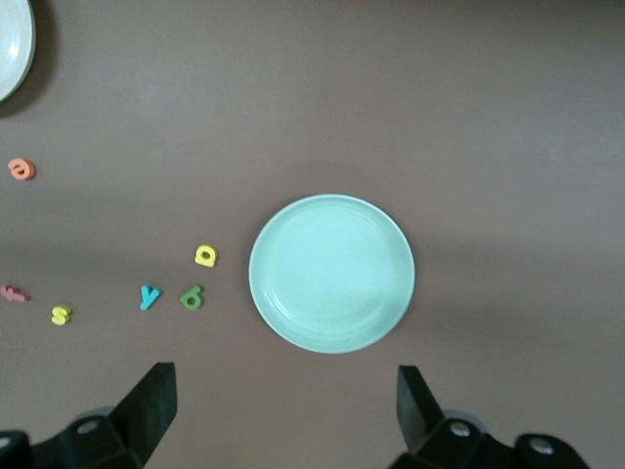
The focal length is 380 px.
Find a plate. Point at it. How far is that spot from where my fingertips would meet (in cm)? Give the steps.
Where the fingertips would meet: at (290, 373), depth ≈ 16.4 cm
Plate: at (333, 263), depth ≈ 47.1 cm
Ahead = object depth - fingertip depth = 47.1 - 16.4 = 30.7 cm
Right of the fingertips ≈ 3.4 cm
Down from the fingertips ≈ -2.6 cm
Distance = √(ahead² + right² + down²) = √(30.7² + 3.4² + (-2.6)²) = 31.0 cm
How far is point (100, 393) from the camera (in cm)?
52.9
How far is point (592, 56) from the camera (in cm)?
41.5
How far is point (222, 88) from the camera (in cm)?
44.0
